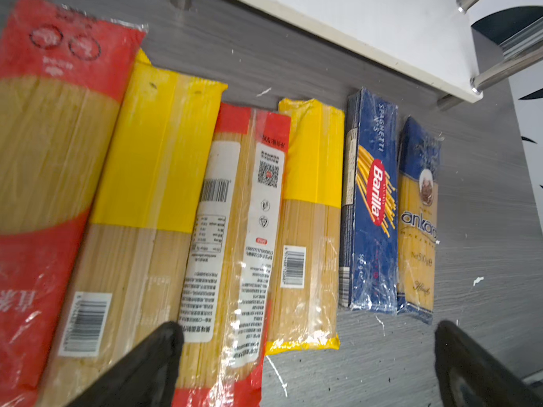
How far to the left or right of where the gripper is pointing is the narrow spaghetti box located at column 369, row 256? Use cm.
For the narrow spaghetti box located at column 369, row 256: 8.1 centimeters to the right.

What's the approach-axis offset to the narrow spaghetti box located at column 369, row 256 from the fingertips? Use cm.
Something like 17.7 centimeters.

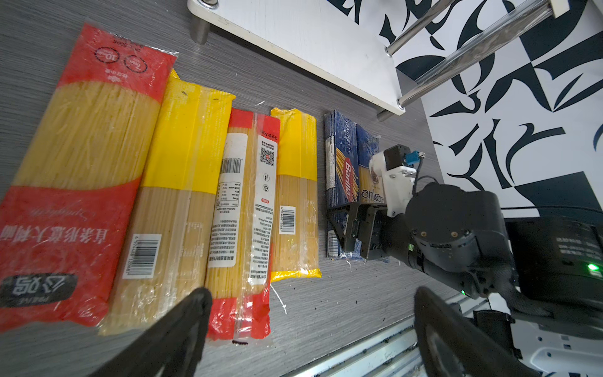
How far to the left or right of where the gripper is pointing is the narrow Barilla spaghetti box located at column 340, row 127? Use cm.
For the narrow Barilla spaghetti box located at column 340, row 127: 7.1 centimeters to the right.

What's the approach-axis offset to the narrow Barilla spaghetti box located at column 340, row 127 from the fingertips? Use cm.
Something like 36.0 centimeters.

